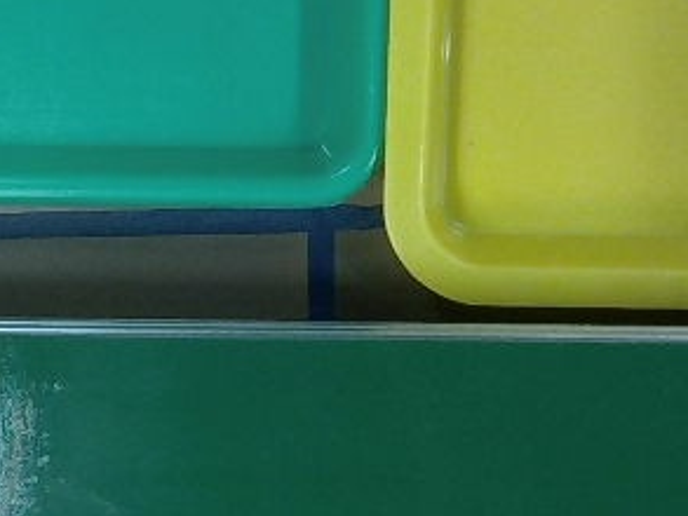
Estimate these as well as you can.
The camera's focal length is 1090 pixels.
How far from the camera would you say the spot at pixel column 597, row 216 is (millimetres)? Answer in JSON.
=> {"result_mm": 417}
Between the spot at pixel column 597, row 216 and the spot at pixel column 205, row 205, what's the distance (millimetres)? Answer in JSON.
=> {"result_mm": 146}
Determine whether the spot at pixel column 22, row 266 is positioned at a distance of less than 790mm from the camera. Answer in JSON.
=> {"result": true}
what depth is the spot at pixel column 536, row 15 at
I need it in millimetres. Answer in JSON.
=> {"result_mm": 408}
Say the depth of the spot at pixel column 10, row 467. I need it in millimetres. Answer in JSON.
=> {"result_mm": 348}
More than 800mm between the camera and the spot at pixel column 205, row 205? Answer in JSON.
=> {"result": false}
